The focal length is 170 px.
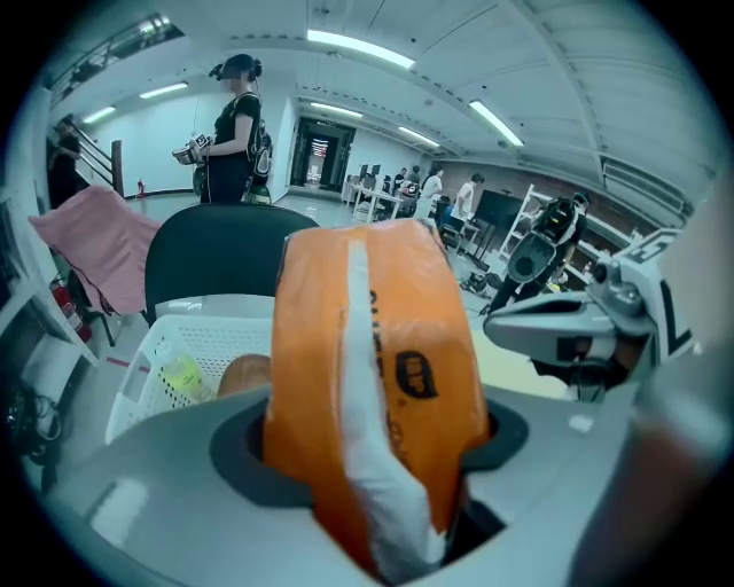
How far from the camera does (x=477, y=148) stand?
3.338 m

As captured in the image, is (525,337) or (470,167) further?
(470,167)

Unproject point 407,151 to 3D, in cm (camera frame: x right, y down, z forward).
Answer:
(115.2, -467.1, 469.5)

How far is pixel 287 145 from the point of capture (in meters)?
3.106

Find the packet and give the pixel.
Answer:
[374, 380]

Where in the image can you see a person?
[234,125]

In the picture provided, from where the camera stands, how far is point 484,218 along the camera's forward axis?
11.188 feet

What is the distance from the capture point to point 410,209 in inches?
140.30

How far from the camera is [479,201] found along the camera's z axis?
3.436 meters

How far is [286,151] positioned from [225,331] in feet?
15.987

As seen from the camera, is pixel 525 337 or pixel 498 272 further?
pixel 498 272

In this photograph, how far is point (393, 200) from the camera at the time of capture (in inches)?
114.88

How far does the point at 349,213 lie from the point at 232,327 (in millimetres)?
4361

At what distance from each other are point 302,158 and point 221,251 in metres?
6.831

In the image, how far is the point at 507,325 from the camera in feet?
0.389

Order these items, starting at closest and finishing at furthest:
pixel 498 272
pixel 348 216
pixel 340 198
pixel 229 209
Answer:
pixel 229 209 → pixel 498 272 → pixel 348 216 → pixel 340 198

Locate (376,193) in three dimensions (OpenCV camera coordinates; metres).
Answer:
(0.073, -1.791, 2.827)

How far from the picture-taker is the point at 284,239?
30.7 cm

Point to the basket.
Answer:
[153,343]

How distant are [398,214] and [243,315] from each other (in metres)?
3.869
